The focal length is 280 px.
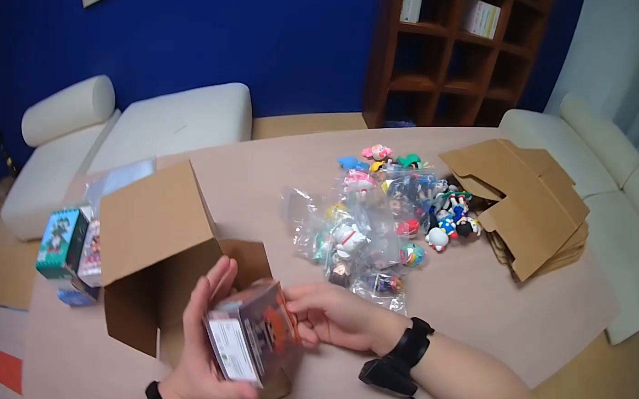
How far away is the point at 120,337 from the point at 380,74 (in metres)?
1.76

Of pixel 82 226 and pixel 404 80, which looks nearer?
pixel 82 226

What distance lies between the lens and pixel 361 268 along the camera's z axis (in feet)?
1.33

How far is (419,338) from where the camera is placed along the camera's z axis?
286 mm

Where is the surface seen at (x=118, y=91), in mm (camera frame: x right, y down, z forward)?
(-1540, -839, 1634)

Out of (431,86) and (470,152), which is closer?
(470,152)

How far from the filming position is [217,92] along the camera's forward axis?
1.61 meters

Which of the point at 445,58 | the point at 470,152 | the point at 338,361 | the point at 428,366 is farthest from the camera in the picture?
the point at 445,58

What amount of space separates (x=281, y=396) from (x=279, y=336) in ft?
0.37

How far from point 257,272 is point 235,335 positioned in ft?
0.40

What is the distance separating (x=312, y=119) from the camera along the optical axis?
1.98 meters

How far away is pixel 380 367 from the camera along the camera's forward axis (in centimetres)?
27.9

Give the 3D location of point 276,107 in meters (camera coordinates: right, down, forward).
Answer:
(-0.306, -0.653, 1.919)

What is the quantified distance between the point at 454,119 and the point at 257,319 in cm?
192.3

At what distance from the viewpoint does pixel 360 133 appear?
2.463 feet

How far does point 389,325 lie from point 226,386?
0.19 m

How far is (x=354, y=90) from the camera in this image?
190.1 cm

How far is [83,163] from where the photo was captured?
1.25 metres

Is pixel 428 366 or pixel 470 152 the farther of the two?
pixel 470 152

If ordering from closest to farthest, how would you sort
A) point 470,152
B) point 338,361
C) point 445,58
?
point 338,361 → point 470,152 → point 445,58

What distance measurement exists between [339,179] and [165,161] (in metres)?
0.39

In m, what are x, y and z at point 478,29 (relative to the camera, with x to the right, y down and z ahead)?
(1.032, -1.142, 1.386)

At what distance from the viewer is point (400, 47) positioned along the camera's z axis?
1.47 meters
